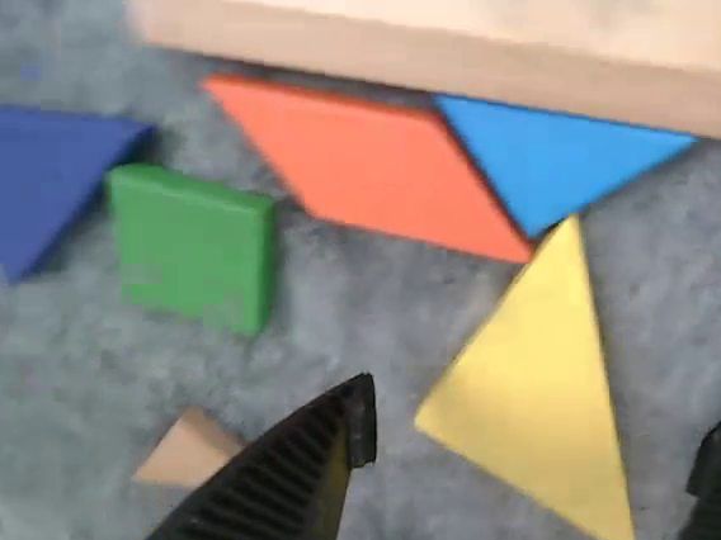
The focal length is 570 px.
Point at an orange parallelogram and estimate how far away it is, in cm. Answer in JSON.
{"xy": [367, 165], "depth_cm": 12.0}
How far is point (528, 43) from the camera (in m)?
0.107
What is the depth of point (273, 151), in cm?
12.2
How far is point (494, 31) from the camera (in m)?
0.109
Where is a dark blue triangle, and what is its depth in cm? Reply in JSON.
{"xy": [51, 173], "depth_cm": 13.2}
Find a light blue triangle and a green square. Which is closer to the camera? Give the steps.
Light blue triangle: pixel (546, 152), depth ≈ 11.2 cm
Green square: pixel (191, 246), depth ≈ 13.4 cm
Compare the depths: 11.2 < 13.4
Closer: light blue triangle
